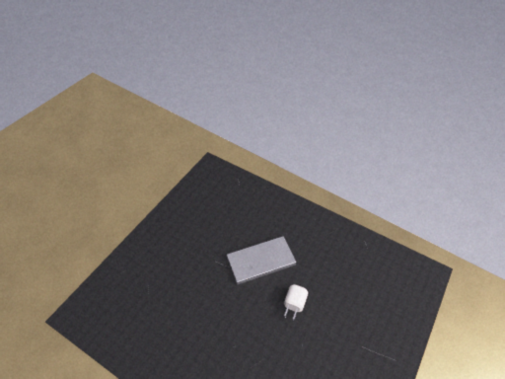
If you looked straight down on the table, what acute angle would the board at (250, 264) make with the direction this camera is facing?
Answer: approx. 69°
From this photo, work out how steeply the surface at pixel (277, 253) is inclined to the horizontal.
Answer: approx. 0°
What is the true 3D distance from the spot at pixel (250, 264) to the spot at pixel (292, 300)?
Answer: approx. 9.1 centimetres
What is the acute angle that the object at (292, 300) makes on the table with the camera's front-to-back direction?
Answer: approx. 21°
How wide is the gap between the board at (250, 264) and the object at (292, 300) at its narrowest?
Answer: approx. 3.7 centimetres
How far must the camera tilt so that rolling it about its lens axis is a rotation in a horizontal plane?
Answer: approx. 38°
